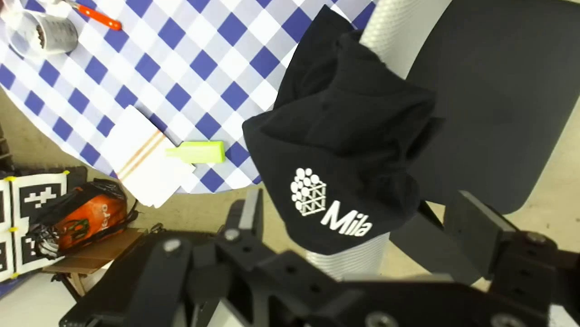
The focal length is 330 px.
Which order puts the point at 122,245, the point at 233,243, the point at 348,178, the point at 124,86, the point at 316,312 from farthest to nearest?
1. the point at 122,245
2. the point at 124,86
3. the point at 348,178
4. the point at 233,243
5. the point at 316,312

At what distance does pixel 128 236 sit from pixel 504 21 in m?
1.685

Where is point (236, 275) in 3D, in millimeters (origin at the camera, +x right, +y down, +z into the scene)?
(-18, 38, 112)

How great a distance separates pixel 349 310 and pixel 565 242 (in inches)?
68.52

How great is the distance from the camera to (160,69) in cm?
64.2

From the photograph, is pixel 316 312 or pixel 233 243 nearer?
pixel 316 312

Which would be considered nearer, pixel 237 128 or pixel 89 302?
pixel 237 128

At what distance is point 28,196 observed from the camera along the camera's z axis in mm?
1540

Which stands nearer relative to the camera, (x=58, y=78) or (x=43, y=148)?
(x=58, y=78)

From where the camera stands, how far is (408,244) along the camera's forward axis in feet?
2.419

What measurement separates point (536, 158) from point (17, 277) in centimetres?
225.7

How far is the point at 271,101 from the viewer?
0.619m

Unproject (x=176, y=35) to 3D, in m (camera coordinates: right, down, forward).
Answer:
(-0.210, -0.236, 0.612)

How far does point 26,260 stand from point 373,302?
6.660 feet

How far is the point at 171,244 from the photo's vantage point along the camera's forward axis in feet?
0.345

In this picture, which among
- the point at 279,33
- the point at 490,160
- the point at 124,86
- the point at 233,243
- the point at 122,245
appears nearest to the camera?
the point at 233,243

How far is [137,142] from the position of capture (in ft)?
2.258

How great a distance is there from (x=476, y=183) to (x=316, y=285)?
88.5 centimetres

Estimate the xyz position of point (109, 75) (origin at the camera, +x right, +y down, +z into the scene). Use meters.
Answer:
(-0.364, -0.178, 0.670)

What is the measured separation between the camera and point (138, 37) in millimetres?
628

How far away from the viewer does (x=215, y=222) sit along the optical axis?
1.615 meters

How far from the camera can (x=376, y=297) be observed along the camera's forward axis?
85mm

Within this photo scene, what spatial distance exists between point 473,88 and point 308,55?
1.443ft
